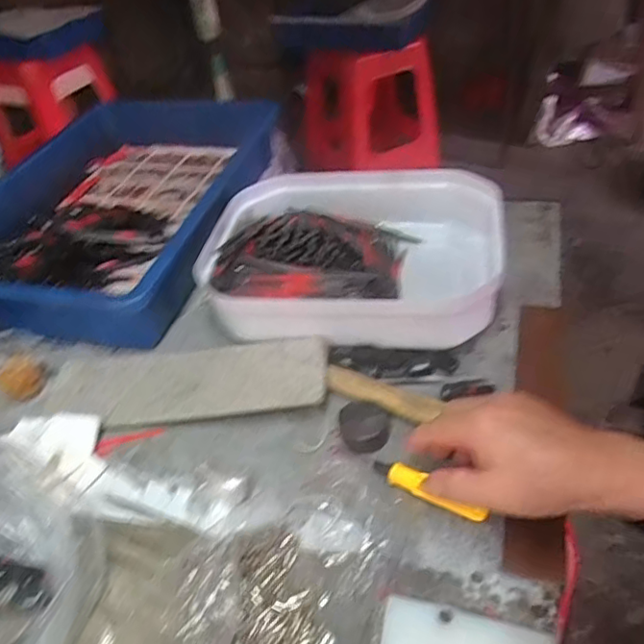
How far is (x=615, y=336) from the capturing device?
1324mm

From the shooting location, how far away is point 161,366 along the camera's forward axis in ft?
1.714

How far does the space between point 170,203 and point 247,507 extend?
18.38 inches

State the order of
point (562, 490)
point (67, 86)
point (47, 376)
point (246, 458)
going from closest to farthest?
point (562, 490), point (246, 458), point (47, 376), point (67, 86)

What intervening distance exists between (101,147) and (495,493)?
0.782m

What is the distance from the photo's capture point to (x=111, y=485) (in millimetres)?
444

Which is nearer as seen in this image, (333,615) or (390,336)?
(333,615)

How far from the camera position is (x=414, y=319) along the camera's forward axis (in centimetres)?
46.9

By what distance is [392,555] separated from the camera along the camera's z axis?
0.373 metres

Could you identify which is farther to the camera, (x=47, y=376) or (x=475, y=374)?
(x=47, y=376)

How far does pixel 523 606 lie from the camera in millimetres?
345

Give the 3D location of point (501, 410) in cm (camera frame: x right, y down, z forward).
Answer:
(10.7, 5.3, 34.7)

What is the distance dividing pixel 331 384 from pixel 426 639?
20.4cm

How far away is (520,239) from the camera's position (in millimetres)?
614

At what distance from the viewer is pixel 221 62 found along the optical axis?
223.6 cm

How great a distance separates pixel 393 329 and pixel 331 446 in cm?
10.9

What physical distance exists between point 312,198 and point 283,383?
251 mm

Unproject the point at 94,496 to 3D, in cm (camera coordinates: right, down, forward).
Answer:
(-17.2, 13.2, 43.9)

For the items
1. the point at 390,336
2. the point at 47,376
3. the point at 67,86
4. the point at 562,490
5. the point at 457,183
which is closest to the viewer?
the point at 562,490

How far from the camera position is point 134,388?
51.5cm

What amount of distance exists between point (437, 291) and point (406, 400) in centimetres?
17.7

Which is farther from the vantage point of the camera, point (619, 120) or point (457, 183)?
point (619, 120)

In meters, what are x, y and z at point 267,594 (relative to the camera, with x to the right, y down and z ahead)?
(-0.034, 0.171, 0.362)
